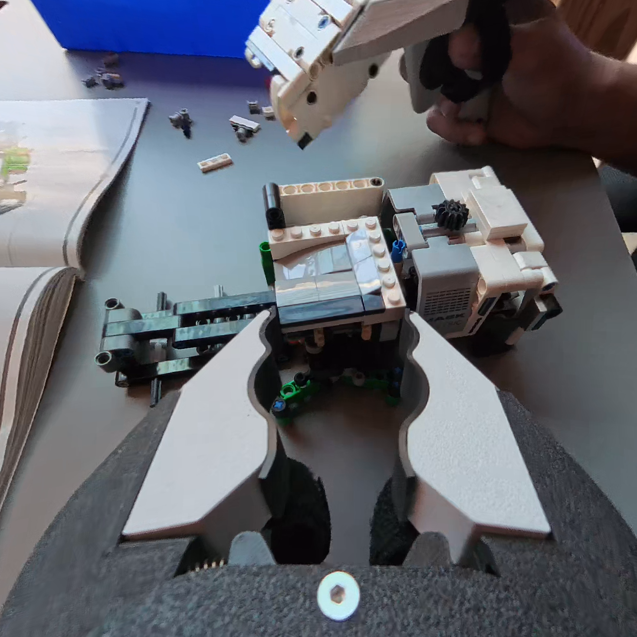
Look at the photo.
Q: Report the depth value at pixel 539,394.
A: About 17.1 centimeters from the camera.
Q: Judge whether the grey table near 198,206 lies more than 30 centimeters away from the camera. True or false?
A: False.
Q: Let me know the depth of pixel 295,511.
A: Roughly 14.3 centimeters from the viewpoint.
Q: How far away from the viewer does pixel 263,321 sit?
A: Somewhere near 12.7 centimeters.
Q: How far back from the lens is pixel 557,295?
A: Maybe 20.5 centimeters.
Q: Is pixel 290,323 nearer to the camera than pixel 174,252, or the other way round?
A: Pixel 290,323 is the nearer one.
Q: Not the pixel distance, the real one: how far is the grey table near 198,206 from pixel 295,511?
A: About 20.8 centimeters apart.
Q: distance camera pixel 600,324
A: It's roughly 19.2 centimeters from the lens.
